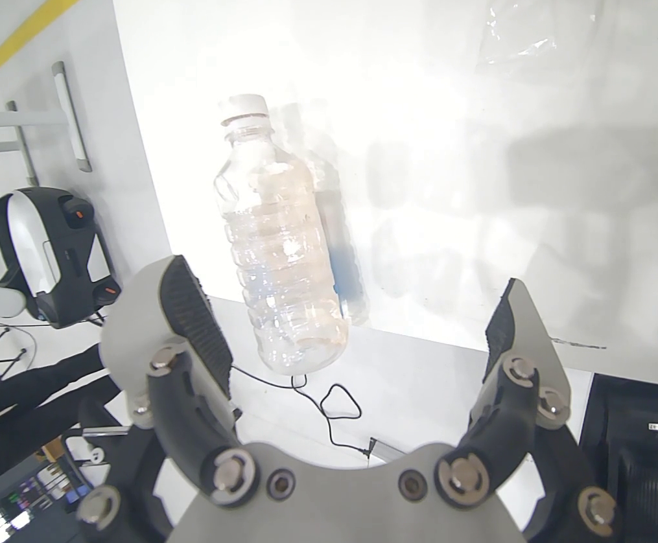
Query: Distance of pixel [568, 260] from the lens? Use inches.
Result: 6.3
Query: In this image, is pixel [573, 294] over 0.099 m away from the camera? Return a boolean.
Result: true
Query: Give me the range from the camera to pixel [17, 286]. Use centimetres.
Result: 151.7
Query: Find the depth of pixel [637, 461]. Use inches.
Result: 18.5
